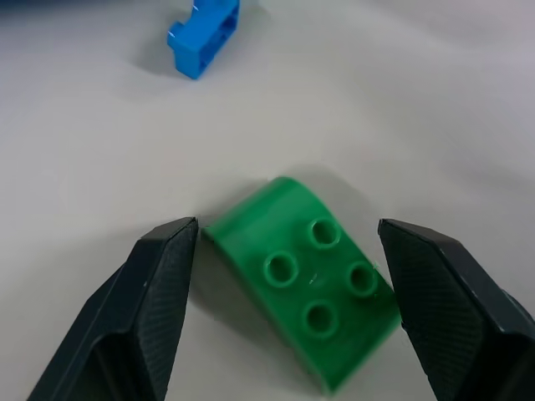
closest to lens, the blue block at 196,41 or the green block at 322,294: The green block.
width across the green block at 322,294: 1.3 in.
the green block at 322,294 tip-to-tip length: 2.2 in.
